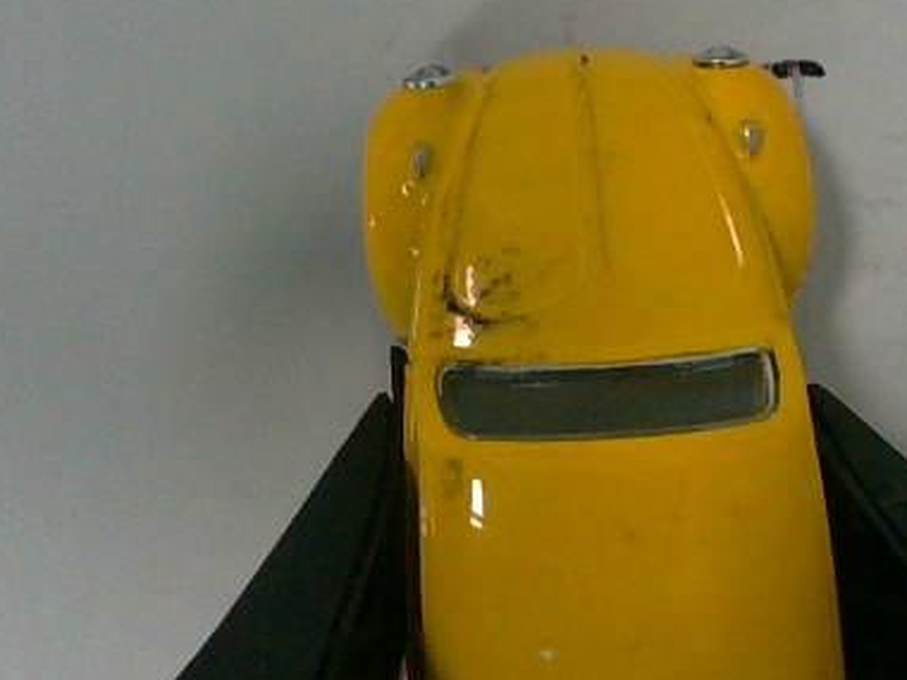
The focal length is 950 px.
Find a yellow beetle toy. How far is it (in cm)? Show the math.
Pixel: (600, 411)
Edges: (403, 427), (806, 399)
Apparent size = sqrt((806 - 403)^2 + (427 - 399)^2) = 404 px
Real size: about 3.4 cm
Depth = focal length * real size / apparent size = 950 * 3.4 / 404 = 8.0 cm
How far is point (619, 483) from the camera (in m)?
0.07
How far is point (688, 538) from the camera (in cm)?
7.4
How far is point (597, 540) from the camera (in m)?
0.07
